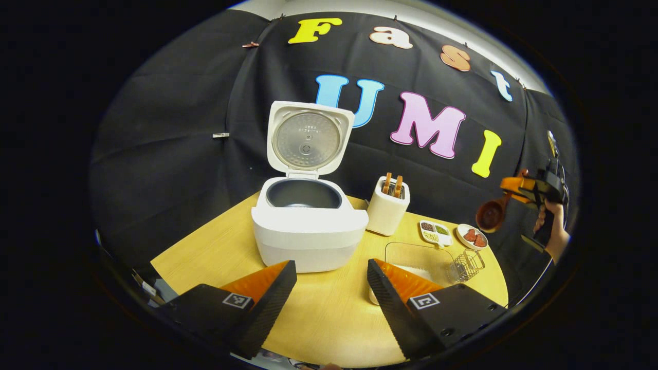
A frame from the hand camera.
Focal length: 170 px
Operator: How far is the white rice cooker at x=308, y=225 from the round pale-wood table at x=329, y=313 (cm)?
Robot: The direct distance between the white rice cooker at x=308, y=225 and the round pale-wood table at x=329, y=313 works out to 23.0 cm.
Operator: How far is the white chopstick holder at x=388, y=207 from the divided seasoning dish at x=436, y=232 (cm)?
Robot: The direct distance between the white chopstick holder at x=388, y=207 and the divided seasoning dish at x=436, y=232 works out to 30.8 cm.
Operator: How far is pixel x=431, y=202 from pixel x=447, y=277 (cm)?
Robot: The direct distance between pixel x=431, y=202 and pixel x=447, y=277 works out to 48.7 cm.
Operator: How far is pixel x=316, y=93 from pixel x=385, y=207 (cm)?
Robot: The direct distance between pixel x=316, y=93 and pixel x=385, y=207 works out to 67.0 cm.
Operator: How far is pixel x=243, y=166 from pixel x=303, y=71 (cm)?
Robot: The direct distance between pixel x=243, y=166 and pixel x=303, y=71 works out to 69.5 cm.
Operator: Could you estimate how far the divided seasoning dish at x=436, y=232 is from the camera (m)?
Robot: The divided seasoning dish at x=436, y=232 has a depth from the camera of 0.561 m.
